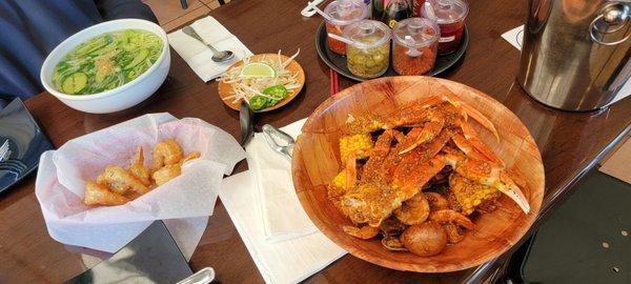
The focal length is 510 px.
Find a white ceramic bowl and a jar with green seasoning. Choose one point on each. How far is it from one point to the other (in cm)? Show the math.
White ceramic bowl: pixel (119, 93), depth ≈ 81.5 cm
Jar with green seasoning: pixel (367, 48), depth ≈ 84.3 cm
Difference across the image ≈ 40.3 cm
Depth difference = 84.3 - 81.5 = 2.8 cm
Straight-line distance = sqrt(difference across the image^2 + depth difference^2) = sqrt(40.3^2 + 2.8^2) = 40.4 cm
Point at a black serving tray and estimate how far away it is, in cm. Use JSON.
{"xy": [344, 71], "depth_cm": 89.4}
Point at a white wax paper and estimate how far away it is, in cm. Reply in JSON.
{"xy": [145, 208], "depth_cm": 69.7}
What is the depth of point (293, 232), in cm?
68.1
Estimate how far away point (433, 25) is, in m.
0.853
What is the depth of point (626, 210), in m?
0.917
